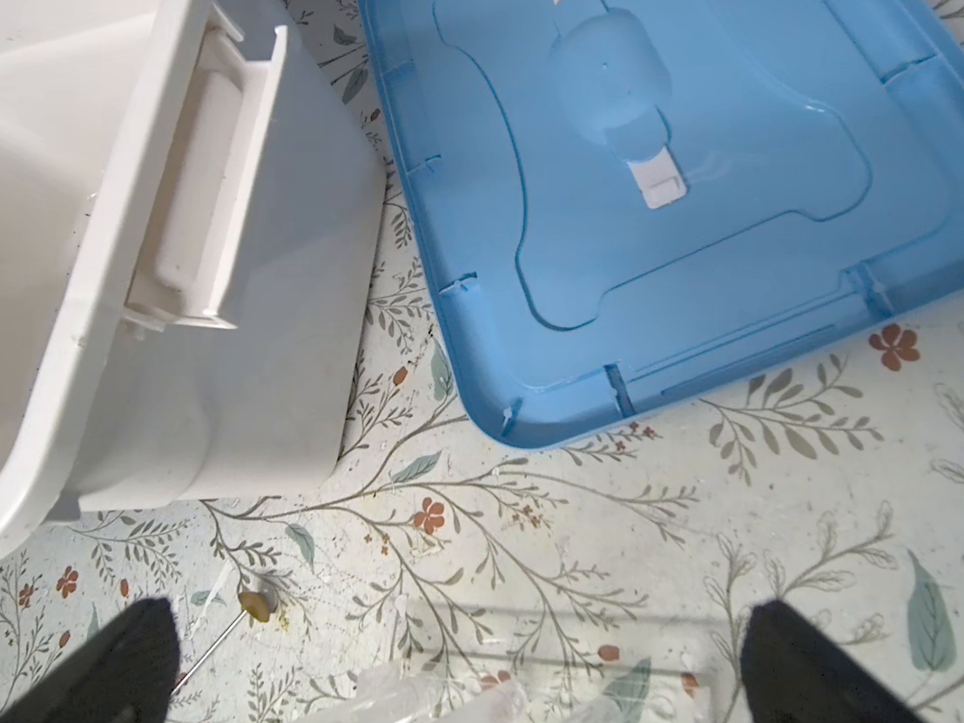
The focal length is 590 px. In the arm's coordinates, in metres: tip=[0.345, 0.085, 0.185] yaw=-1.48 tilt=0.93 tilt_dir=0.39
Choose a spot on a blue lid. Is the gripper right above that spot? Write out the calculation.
Blue lid: at (714, 158)
Going straight down, the gripper lands at: (609, 589)
Error right in the image ≈ 0.069 m
Error up in the image ≈ 0.172 m
Image right, in the arm's axes = (cos(yaw), sin(yaw)) = (cos(-1.48), sin(-1.48)) = (0.091, -0.996)
Image up, in the arm's axes = (-sin(yaw), cos(yaw)) = (0.996, 0.091)
Move = error right × image right + error up × image up = 0.069 × (0.091, -0.996) + 0.172 × (0.996, 0.091) = (0.178, -0.053) m
Goal = tip + move = (0.345, 0.085) + (0.178, -0.053) = (0.523, 0.032) m
Distance to move = √(0.178² + (-0.053)²) = 0.186 m
Lined up (within 0.02 m)? 0.186 ≥ 0.02, so no
